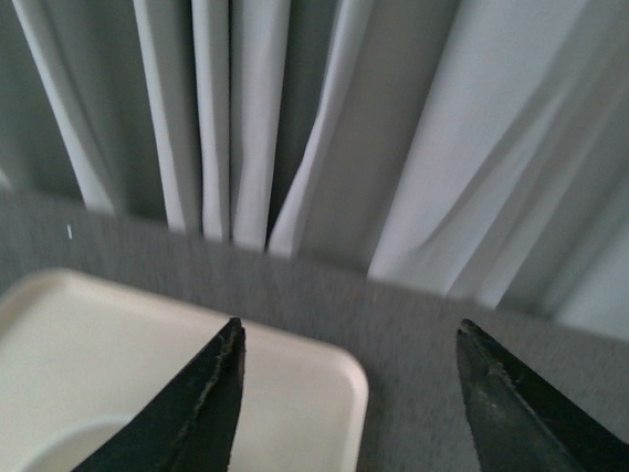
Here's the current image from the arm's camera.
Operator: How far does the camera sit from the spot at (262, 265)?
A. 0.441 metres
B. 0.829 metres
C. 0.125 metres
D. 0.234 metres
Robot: A
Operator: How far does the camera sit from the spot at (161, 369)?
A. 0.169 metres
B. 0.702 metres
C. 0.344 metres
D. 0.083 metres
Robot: C
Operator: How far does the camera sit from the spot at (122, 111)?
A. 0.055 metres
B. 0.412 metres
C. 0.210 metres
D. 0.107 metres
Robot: B
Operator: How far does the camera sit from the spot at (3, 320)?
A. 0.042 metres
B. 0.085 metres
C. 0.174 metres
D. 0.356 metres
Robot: D
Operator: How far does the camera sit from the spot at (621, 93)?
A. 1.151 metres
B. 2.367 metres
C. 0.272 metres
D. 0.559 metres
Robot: C
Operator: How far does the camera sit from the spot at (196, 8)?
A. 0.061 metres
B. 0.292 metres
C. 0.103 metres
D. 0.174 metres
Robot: B
